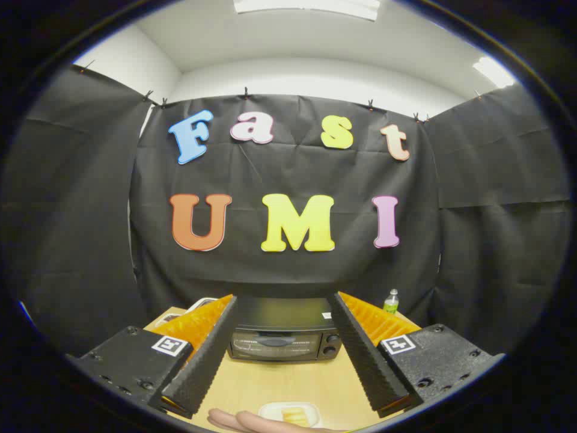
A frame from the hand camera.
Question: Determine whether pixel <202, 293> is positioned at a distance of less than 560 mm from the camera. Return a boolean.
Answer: False

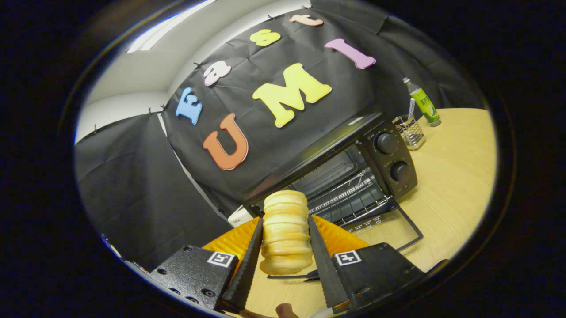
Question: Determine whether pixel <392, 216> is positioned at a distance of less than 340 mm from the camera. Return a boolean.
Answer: True

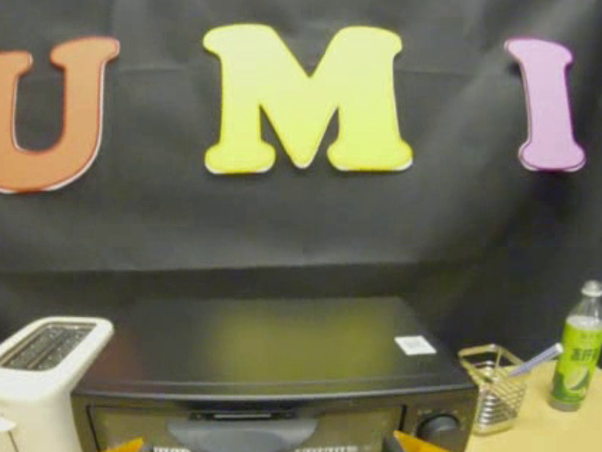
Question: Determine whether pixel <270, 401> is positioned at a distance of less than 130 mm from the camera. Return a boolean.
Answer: False

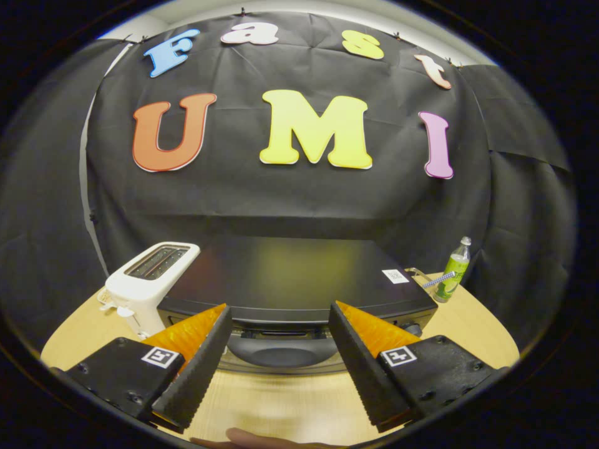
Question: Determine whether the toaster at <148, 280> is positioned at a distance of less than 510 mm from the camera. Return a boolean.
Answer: True

